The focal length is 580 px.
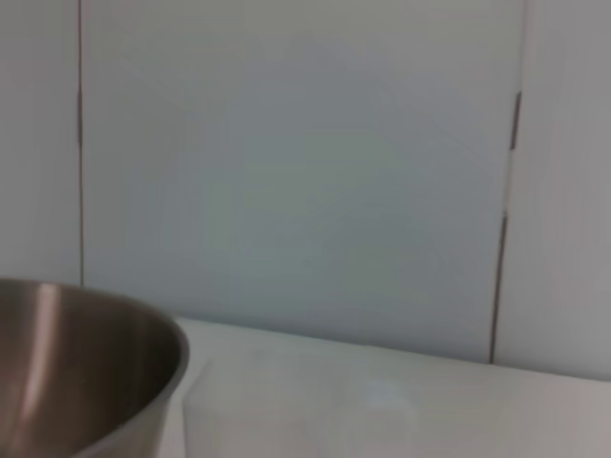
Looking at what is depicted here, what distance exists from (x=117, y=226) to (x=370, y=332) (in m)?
0.266

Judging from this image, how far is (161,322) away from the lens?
0.219 metres

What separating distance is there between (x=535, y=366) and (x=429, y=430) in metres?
0.160

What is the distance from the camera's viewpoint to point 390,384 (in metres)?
0.421

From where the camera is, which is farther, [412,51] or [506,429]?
[412,51]

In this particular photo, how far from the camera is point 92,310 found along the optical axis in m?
0.243

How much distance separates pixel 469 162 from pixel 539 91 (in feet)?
0.234

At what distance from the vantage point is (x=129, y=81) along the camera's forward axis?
0.536m

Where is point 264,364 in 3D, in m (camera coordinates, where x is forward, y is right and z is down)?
(0.446, -0.036, 0.104)

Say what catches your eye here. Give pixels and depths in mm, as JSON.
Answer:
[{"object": "cup", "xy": [285, 414], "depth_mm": 363}]

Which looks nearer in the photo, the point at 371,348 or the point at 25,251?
the point at 371,348

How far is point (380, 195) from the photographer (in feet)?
1.580

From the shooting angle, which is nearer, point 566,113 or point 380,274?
point 566,113

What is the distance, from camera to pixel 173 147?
534 mm

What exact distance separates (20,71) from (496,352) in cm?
51.7

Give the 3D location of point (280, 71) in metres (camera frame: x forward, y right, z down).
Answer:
(0.489, -0.027, -0.135)

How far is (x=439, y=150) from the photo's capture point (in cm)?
46.1

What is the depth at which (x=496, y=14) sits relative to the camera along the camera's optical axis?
1.413 ft
